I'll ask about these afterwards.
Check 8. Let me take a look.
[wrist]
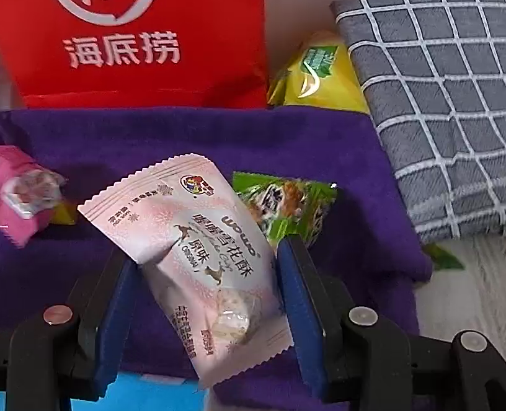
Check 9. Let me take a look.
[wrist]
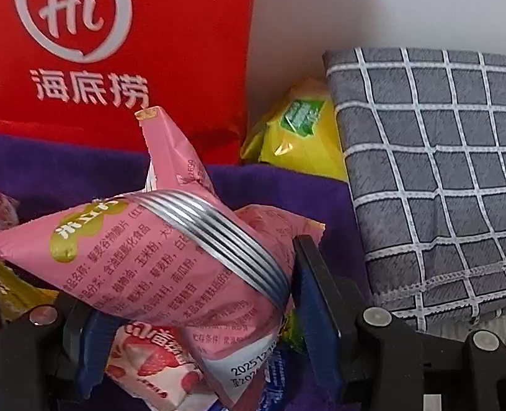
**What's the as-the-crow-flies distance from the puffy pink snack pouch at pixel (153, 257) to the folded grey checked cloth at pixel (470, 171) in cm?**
28.6

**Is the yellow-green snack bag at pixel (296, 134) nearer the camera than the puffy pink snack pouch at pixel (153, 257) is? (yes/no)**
no

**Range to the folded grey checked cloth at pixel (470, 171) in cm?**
27.9

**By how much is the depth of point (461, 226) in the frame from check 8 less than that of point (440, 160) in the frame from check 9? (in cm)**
4.6

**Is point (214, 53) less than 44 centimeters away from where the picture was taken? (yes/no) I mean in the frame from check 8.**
yes

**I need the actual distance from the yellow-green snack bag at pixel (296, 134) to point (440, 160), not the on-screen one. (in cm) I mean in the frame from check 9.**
11.8

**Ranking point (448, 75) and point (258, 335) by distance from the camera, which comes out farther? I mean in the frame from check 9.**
point (448, 75)

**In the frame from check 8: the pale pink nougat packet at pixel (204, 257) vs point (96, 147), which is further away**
point (96, 147)

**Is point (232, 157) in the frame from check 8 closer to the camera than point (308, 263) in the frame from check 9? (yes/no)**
no

